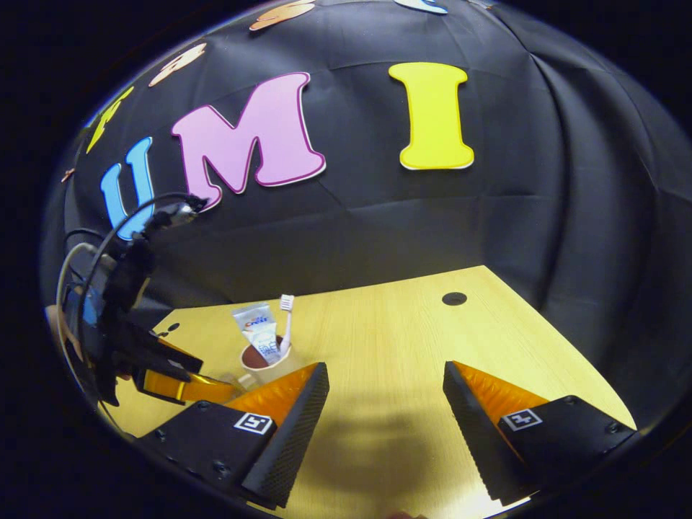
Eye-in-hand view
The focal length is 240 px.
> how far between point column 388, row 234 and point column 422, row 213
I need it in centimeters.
about 9.4 cm
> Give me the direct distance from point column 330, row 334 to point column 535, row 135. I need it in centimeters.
about 73.9 cm
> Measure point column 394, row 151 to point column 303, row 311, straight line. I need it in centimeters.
about 45.3 cm
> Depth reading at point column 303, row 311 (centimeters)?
about 53.3 cm
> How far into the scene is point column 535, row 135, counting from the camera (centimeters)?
about 35.6 cm
